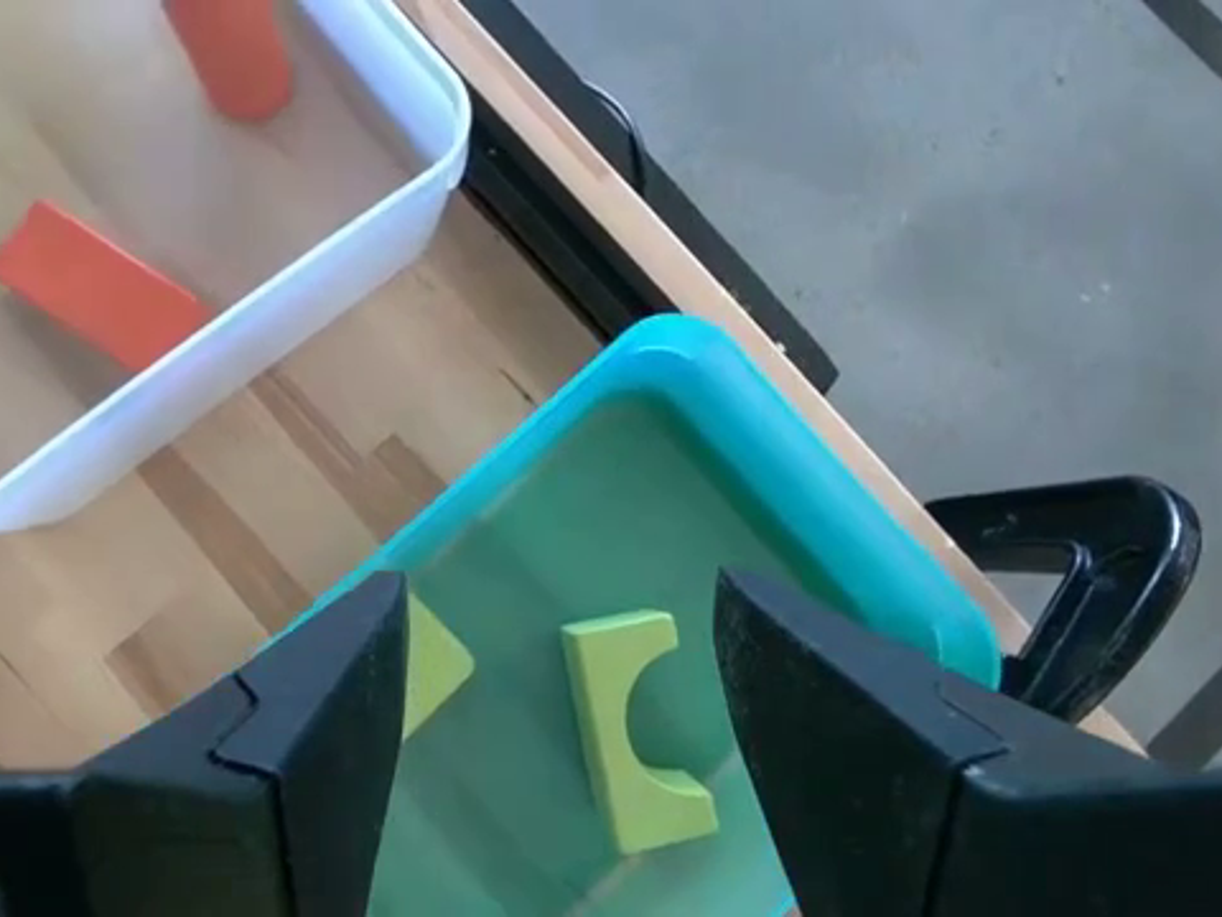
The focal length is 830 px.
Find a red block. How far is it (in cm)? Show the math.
Pixel: (59, 266)
Edges: (73, 329), (124, 250)
Size in pixels = √((124 - 73)² + (329 - 250)²) = 94 px
True size ≈ 2.9 cm
Depth = focal length · true size / size in pixels = 830 · 2.9 / 94 = 25.6 cm
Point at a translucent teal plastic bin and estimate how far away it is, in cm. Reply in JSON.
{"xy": [665, 480], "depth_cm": 26.8}
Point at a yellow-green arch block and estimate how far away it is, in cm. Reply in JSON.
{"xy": [655, 801], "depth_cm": 23.0}
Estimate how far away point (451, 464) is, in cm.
26.9
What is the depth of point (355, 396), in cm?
27.2
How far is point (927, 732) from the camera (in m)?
0.063
